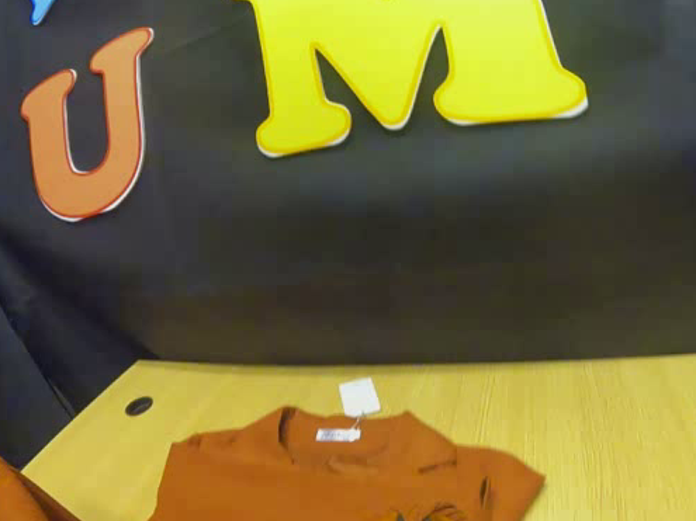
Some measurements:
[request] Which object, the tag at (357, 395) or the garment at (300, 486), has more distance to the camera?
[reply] tag
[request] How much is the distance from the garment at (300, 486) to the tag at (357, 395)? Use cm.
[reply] 19.2
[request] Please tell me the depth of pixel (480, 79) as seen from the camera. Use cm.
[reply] 41.1
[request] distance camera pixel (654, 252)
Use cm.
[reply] 42.0
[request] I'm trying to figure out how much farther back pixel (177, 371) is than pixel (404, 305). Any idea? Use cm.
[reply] 17.4
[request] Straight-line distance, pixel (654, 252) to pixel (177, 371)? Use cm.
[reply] 75.7
